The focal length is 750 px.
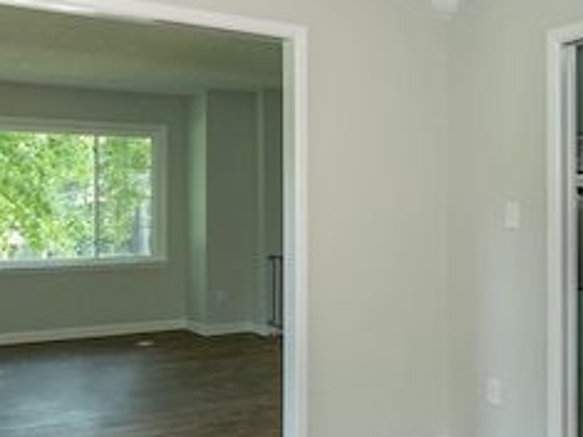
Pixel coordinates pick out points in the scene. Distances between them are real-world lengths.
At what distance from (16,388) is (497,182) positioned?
3818 mm

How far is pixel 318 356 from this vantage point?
12.0 feet

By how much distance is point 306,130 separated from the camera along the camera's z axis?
142 inches

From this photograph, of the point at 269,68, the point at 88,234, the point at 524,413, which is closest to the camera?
the point at 524,413

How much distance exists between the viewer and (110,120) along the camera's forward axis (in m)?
7.94

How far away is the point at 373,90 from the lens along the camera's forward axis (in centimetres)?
380

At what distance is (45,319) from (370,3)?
5.18 m

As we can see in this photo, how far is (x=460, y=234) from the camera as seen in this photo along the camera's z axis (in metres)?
3.94

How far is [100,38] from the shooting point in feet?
18.1

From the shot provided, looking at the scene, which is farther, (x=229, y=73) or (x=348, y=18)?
(x=229, y=73)

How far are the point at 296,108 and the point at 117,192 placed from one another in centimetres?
493

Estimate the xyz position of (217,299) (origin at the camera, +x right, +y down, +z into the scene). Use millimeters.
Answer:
(-776, 852, 7945)

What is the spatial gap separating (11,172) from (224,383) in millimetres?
3427

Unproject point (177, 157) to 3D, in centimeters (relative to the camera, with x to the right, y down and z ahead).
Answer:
(-125, -67, 834)

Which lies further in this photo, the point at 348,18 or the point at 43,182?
the point at 43,182

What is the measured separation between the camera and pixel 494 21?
12.2 feet

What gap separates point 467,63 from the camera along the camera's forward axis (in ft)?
12.8

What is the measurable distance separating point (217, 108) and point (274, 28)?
14.8ft

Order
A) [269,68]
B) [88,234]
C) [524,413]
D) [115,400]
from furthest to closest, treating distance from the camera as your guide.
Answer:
1. [88,234]
2. [269,68]
3. [115,400]
4. [524,413]

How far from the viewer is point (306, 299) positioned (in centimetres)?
362

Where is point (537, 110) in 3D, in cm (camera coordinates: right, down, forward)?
(116, -51, 349)

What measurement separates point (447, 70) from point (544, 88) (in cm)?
68

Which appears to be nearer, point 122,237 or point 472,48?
point 472,48
